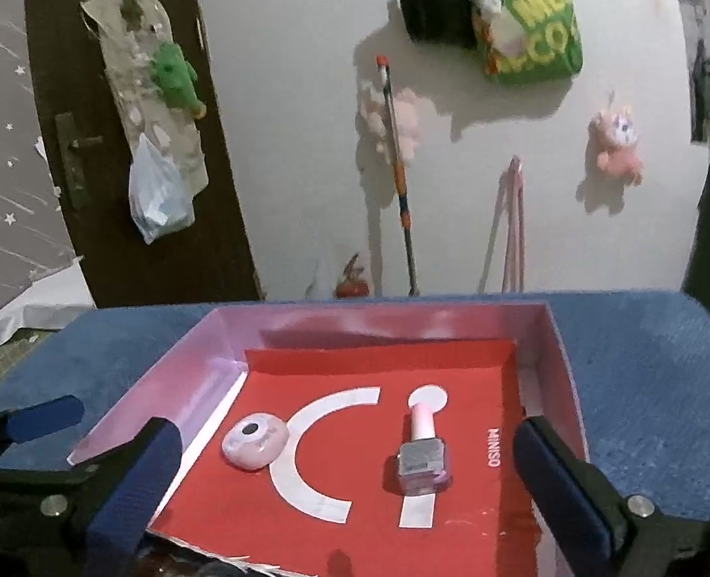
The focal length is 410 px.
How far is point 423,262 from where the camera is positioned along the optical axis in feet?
4.929

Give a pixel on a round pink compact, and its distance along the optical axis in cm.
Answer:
(253, 441), 27.8 cm

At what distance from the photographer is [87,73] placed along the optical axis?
804 mm

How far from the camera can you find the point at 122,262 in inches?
38.90

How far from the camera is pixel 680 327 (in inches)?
13.25

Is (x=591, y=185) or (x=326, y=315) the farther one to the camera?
(x=591, y=185)

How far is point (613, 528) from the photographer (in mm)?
57

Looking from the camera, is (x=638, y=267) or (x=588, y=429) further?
(x=638, y=267)

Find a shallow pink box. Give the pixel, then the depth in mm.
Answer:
(565, 368), 229 mm

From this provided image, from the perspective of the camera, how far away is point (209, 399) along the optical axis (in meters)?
0.367

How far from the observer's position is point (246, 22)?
48.22 inches

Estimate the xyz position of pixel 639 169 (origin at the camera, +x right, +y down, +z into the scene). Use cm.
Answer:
(92.6, -39.6, 103.2)

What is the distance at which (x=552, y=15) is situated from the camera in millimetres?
842

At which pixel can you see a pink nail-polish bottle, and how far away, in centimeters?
(424,457), 24.5 centimeters

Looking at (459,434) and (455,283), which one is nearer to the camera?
(459,434)

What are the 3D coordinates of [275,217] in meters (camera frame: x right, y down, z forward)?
(-0.317, -0.287, 1.585)

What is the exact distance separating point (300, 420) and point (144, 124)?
1078 mm

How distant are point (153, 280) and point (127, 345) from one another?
0.689m

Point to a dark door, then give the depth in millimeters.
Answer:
(135,112), 968 millimeters

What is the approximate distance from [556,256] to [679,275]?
1.807 ft

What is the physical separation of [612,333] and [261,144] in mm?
1394
